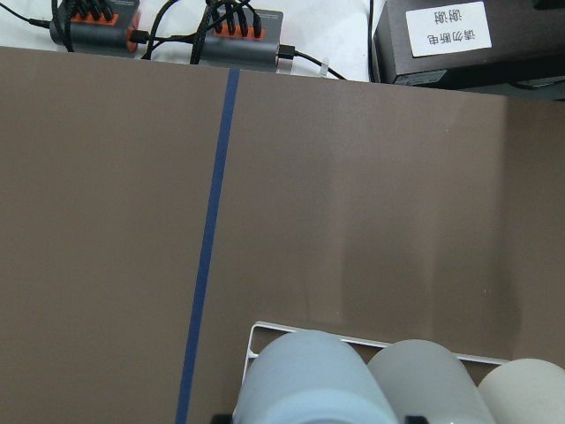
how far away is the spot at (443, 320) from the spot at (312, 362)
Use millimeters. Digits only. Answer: 242
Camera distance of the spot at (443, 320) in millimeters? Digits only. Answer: 356
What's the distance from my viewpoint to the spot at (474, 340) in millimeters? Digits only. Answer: 353
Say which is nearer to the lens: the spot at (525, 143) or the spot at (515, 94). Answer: spot at (525, 143)
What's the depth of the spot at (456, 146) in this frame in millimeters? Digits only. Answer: 369
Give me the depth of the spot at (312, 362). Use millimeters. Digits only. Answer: 155
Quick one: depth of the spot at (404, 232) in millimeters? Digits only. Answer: 365
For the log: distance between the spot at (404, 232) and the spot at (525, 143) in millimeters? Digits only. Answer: 136
